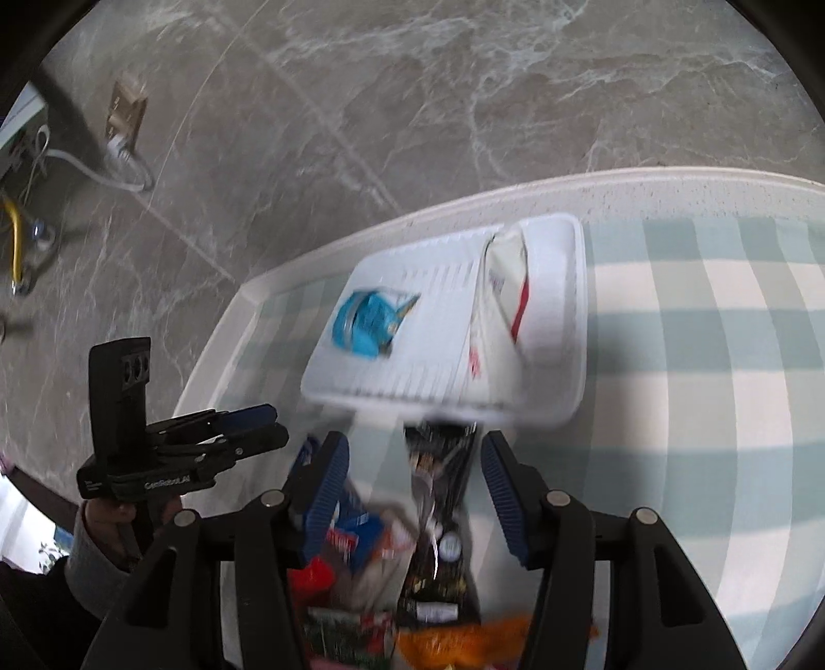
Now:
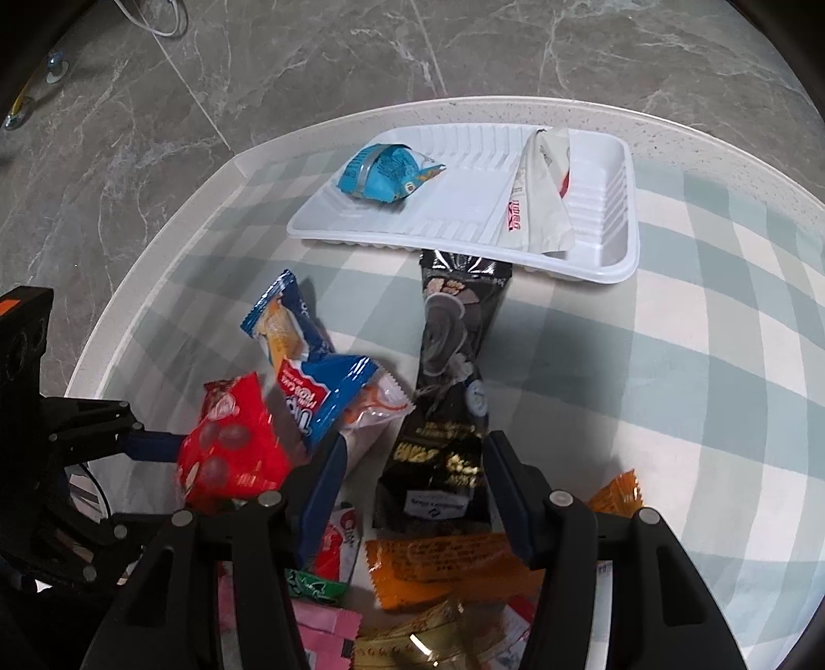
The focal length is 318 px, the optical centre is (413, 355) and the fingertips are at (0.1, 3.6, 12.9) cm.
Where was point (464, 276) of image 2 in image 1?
[435, 446]
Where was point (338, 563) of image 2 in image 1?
[383, 645]
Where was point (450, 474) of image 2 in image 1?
[439, 594]
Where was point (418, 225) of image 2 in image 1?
[404, 374]
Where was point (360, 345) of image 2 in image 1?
[377, 493]
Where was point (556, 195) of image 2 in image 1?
[505, 334]
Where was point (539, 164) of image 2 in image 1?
[488, 299]
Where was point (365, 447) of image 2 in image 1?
[389, 572]
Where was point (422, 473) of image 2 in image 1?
[424, 593]
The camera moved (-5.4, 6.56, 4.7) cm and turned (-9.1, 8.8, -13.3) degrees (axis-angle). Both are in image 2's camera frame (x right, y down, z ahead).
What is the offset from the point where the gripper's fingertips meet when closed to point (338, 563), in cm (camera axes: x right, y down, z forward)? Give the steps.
In image 1: (383, 645)
Lens distortion: too large to triangulate
Depth by eye ~ 12.4 cm
Right of the camera ~ -3.6 cm
Down from the camera ~ 9.9 cm
From the fingertips = (right, down, depth) - fingertips = (-3.6, 9.9, 12.4) - (0.1, 3.6, 12.9) = (-3.7, 6.3, -0.5) cm
Between the fingers? no
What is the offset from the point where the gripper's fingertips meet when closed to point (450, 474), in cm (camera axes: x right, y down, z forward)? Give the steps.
In image 1: (439, 594)
Lens distortion: too large to triangulate
Depth by eye ~ 12.3 cm
Right of the camera ~ 1.5 cm
Down from the camera ~ 4.9 cm
From the fingertips = (right, down, depth) - fingertips = (1.5, 4.9, 12.3) - (0.1, 3.6, 12.9) = (1.4, 1.3, -0.6) cm
Between the fingers? maybe
